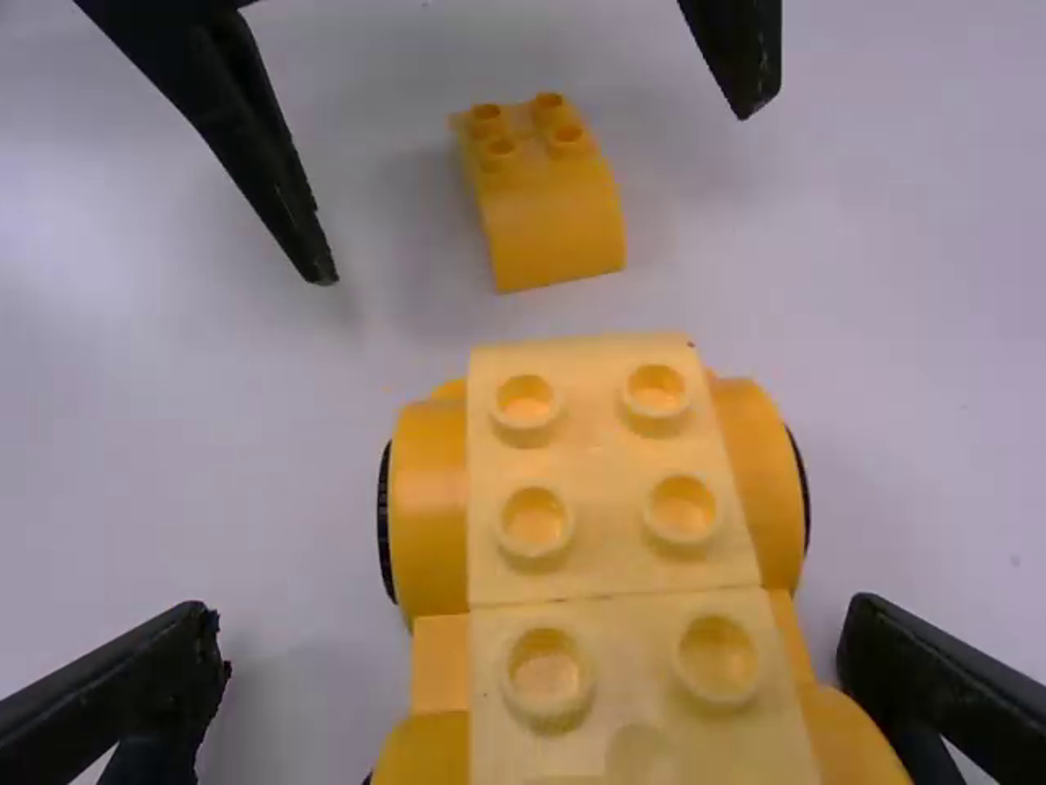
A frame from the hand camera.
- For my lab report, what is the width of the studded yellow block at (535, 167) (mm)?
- 32 mm
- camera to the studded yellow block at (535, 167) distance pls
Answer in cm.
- 15.0 cm
